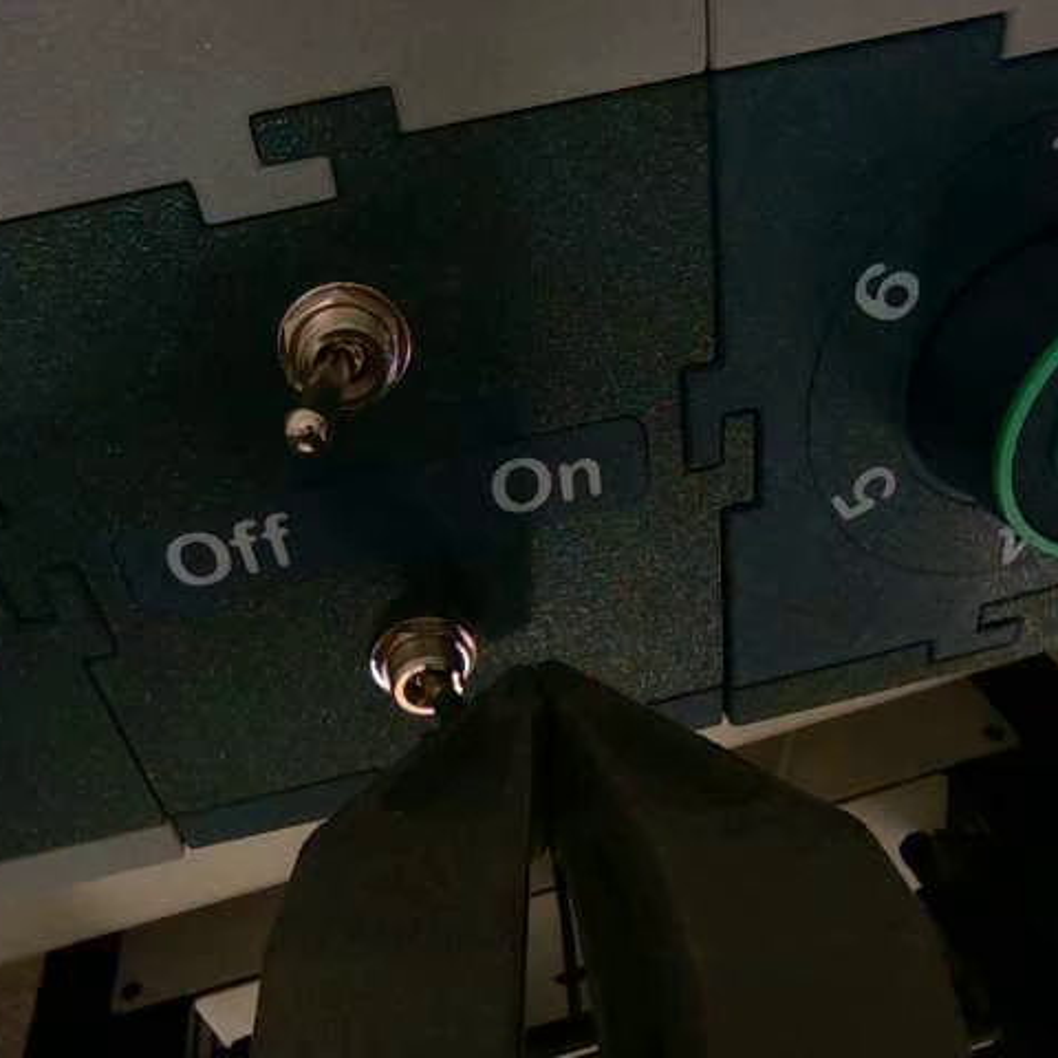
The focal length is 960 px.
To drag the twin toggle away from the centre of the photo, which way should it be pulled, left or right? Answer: Left.
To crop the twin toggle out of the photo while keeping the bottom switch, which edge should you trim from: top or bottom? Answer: Top.
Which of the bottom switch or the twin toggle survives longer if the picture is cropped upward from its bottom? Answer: The twin toggle.
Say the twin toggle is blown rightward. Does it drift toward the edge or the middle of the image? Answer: The middle.
